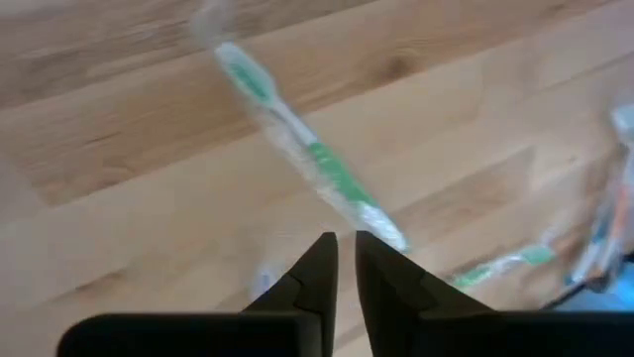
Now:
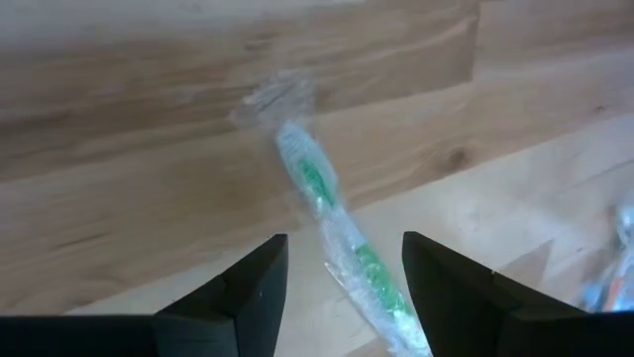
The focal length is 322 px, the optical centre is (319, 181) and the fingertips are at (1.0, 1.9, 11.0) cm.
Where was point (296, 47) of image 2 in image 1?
out of view
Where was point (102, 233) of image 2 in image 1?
[113, 133]
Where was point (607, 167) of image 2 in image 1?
[585, 69]
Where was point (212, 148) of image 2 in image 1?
[175, 69]
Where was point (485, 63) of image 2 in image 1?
out of view
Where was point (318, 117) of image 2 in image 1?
[252, 38]
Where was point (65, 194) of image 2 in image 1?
[84, 106]
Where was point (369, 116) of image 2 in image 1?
[299, 34]
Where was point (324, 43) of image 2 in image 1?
out of view
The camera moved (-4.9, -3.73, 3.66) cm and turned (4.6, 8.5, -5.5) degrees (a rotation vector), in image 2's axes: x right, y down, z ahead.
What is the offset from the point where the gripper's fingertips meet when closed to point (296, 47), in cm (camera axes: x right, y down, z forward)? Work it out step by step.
In image 1: out of view, so can't triangulate
Depth ≈ 10.5 cm
Right of the camera = (x − centre x) × depth / focal length = (296 − 319) × 10.5 / 322 = -0.8 cm
Down from the camera = (y − centre y) × depth / focal length = (47 − 181) × 10.5 / 322 = -4.4 cm
Offset = (right, down, depth) − fingertips = (-0.8, -4.4, 10.5) − (1.0, 1.9, 11.0) = (-1.8, -6.3, -0.5) cm
Is that point where the fingertips would close? no
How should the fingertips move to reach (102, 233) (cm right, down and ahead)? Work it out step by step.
In image 1: (113, 133)
Lens distortion: small
With the camera's turn undone = (113, 133) rotated by (-4.6, -8.5, 5.5) degrees = (46, 131)
Disparity in y = 131 − 233 = -102 px
Pixels from centre = 131 − 181 = -50 px
Depth = (focal length × move down − pixels from centre × move ahead) / disparity = (322 × (-3.73) − (-50) × 3.66) / (-102) = (-1201.06 − (-183)) / (-102) = -1018.06 / (-102) = 10.0 cm
Right of the camera = (x − centre x) × depth / focal length = (102 − 319) × 10.0 / 322 = -6.7 cm
Down from the camera = (y − centre y) × depth / focal length = (233 − 181) × 10.0 / 322 = 1.6 cm
Offset = (right, down, depth) − fingertips = (-6.7, 1.6, 10.0) − (1.0, 1.9, 11.0) = (-7.7, -0.3, -1.0) cm
Is that point where the fingertips would close? no
